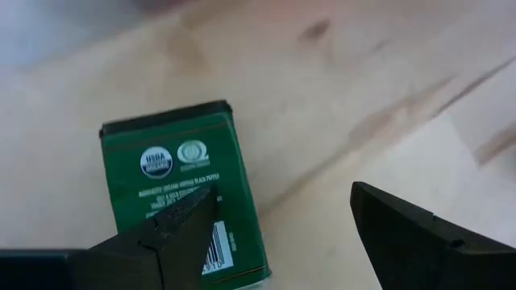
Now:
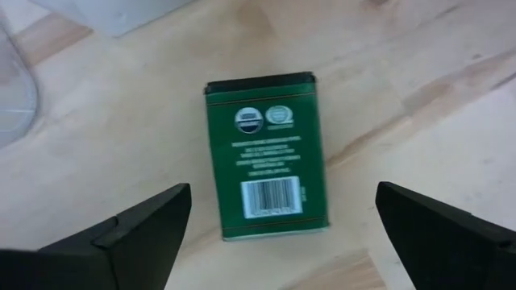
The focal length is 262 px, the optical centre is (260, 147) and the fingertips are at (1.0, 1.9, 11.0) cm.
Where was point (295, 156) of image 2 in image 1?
[216, 198]
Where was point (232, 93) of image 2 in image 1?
[134, 132]
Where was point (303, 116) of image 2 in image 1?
[220, 150]
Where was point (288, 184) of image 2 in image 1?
[211, 232]
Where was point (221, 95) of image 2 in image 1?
[120, 136]
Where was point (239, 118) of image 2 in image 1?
[144, 161]
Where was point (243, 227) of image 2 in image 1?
out of view
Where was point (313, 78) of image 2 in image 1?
[227, 107]
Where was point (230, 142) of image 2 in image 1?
[137, 192]
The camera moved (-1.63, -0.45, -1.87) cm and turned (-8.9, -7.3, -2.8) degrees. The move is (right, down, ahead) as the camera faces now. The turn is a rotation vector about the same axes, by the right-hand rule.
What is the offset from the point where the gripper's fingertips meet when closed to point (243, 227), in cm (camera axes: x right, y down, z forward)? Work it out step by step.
Same point in image 1: out of view, so can't triangulate
Estimated depth ≈ 12.8 cm
Right of the camera = (x - centre x) · depth / focal length = (243 - 260) · 12.8 / 262 = -0.8 cm
Down from the camera = (y - centre y) · depth / focal length = (227 - 147) · 12.8 / 262 = 3.9 cm
Offset = (right, down, depth) - fingertips = (-0.8, 3.9, 12.8) - (1.0, 1.9, 11.0) = (-1.8, 2.0, 1.8) cm
Between the fingers? no
